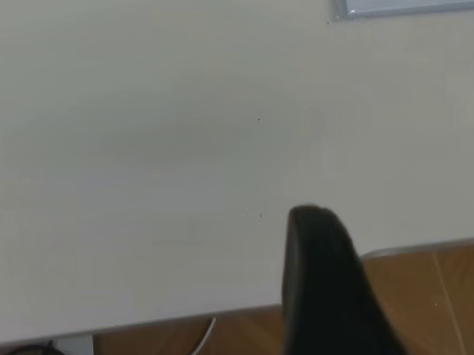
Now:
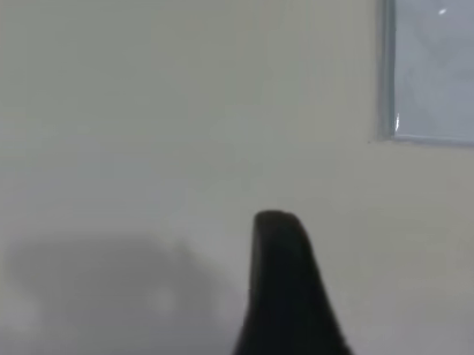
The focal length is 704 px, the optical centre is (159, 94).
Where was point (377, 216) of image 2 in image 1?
[345, 79]
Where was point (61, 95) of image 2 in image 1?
[52, 25]
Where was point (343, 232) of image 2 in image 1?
[316, 97]
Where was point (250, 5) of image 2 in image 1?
out of view
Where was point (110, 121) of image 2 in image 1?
[96, 40]
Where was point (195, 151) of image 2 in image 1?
[174, 52]
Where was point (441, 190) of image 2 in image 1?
[398, 50]
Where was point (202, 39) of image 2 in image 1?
out of view
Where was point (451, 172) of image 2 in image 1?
[404, 34]
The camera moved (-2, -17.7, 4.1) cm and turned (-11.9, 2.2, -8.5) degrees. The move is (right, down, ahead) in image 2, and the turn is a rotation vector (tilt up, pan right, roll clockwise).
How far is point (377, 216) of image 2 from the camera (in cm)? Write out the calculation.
In image 1: (345, 79)
Lens distortion: small
Corrected for the turn = (345, 79) rotated by (11.9, -2.2, 8.5) degrees = (331, -42)
Disparity in y = -42 - 216 = -258 px
Pixels from centre = -42 - 94 = -136 px
Depth = (focal length * move down - pixels from centre * move ahead) / disparity = (704 * (-17.7) - (-136) * 4.1) / (-258) = (-12460.8 - (-557.6)) / (-258) = -11903.2 / (-258) = 46.1 cm
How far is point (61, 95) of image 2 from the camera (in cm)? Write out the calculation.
In image 1: (52, 25)
Lens distortion: small
Corrected for the turn = (52, 25) rotated by (11.9, -2.2, 8.5) degrees = (42, -147)
Disparity in y = -147 - 95 = -242 px
Pixels from centre = -147 - 94 = -241 px
Depth = (focal length * move down - pixels from centre * move ahead) / disparity = (704 * (-17.7) - (-241) * 4.1) / (-242) = (-12460.8 - (-988.1)) / (-242) = -11472.7 / (-242) = 47.4 cm
